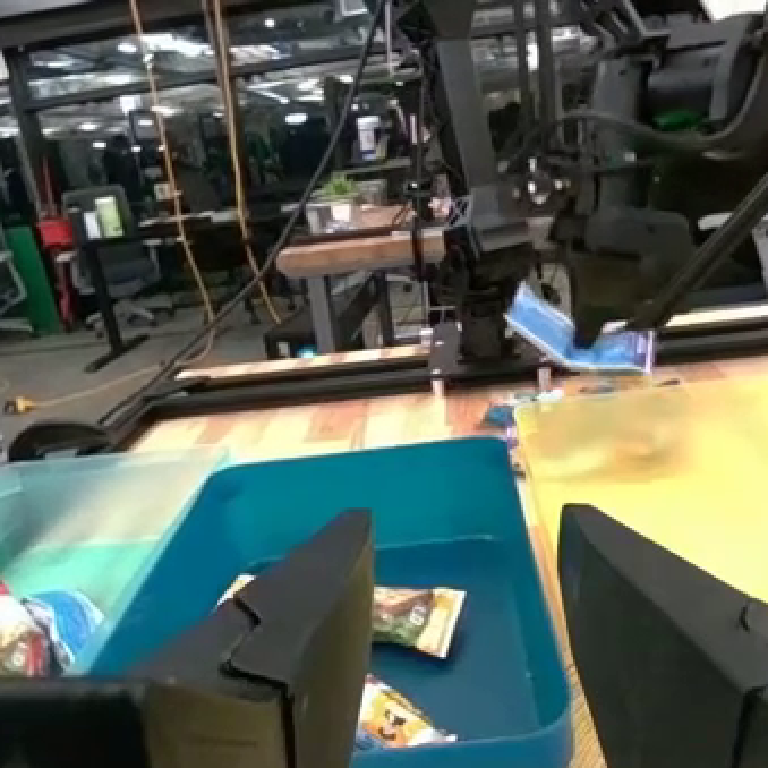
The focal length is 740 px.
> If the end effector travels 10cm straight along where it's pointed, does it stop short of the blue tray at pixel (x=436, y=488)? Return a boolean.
true
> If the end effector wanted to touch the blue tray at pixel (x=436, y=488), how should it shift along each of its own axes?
right: 0.9cm, down: 14.9cm, forward: 33.0cm
